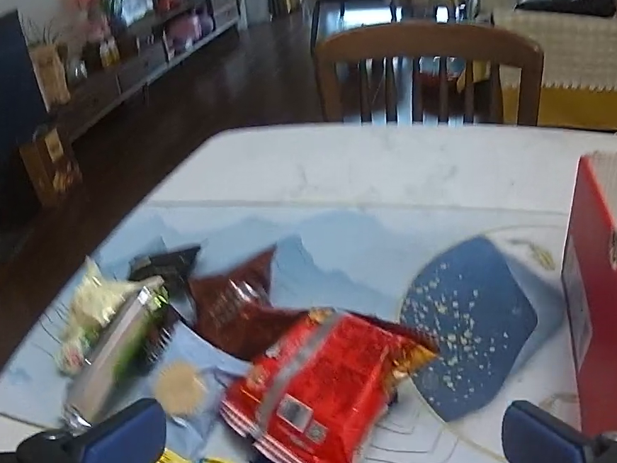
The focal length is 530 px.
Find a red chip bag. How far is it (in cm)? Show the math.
Position in the image: (310, 400)
Endpoints: (271, 459), (368, 318)
Size in the image = √((368 - 271)² + (459 - 318)²) = 171 px
Physical size ≈ 9.8 cm
Depth = focal length · physical size / size in the image = 530 · 9.8 / 171 = 30.4 cm
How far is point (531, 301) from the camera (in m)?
0.382
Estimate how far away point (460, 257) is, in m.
0.432
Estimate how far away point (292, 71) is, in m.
3.189
